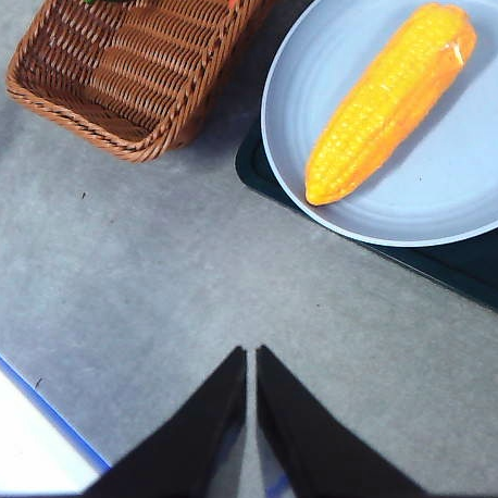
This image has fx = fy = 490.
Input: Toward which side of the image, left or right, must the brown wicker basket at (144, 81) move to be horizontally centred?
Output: right
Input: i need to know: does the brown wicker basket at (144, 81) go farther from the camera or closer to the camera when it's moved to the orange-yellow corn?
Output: closer
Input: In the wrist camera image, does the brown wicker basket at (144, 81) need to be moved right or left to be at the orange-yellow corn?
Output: right
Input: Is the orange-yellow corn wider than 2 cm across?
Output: yep
